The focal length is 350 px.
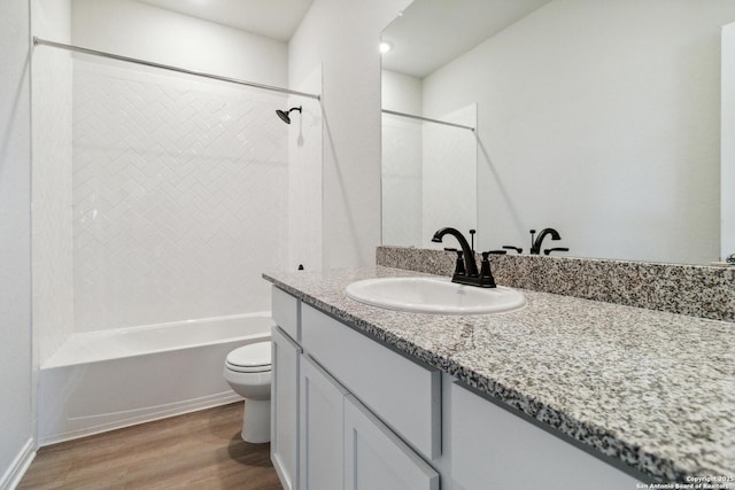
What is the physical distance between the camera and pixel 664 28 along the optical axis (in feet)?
2.57

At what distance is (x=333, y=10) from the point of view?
7.18ft

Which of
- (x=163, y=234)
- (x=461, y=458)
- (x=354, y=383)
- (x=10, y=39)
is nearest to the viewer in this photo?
(x=461, y=458)

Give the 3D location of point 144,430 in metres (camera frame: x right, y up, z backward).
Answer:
(-1.25, -1.04, -1.94)

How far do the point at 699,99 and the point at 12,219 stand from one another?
7.88 feet

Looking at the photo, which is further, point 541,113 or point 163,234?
point 163,234

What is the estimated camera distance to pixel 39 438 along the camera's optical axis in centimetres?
178

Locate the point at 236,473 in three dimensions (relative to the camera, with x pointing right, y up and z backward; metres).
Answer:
(-0.60, -1.04, -1.58)

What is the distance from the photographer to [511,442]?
0.42m

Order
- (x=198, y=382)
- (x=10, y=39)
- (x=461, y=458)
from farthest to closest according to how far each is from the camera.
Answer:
1. (x=198, y=382)
2. (x=10, y=39)
3. (x=461, y=458)

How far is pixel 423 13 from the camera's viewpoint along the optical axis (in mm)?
1480

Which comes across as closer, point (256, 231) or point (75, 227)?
point (75, 227)

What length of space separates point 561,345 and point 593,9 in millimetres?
920

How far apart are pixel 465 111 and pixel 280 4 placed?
1.99m

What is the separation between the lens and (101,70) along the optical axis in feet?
7.95

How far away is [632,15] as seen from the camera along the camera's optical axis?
84 centimetres

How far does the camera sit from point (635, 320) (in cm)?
69

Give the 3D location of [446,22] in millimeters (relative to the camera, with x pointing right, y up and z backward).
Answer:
(315, 892, -1394)

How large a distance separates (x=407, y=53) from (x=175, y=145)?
1982 millimetres

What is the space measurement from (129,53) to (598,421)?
3.30 metres

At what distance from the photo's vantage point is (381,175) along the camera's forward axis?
1772 mm

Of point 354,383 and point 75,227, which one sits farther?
point 75,227

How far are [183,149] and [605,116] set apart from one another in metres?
2.75
